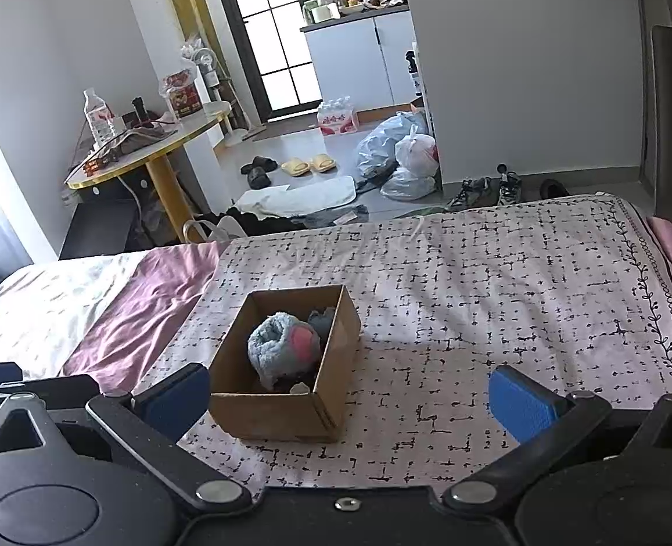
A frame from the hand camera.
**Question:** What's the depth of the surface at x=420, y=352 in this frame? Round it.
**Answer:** 0.6 metres

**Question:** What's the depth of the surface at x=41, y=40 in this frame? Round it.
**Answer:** 1.4 metres

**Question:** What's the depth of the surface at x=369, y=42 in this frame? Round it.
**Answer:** 2.5 metres

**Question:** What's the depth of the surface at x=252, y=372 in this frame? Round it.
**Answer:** 0.6 metres

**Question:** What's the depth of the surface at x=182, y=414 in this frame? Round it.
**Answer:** 0.1 metres

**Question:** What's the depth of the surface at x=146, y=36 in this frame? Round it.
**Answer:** 1.6 metres

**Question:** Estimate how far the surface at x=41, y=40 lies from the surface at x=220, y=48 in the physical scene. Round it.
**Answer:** 1.9 metres

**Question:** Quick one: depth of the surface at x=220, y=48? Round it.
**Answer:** 3.0 metres

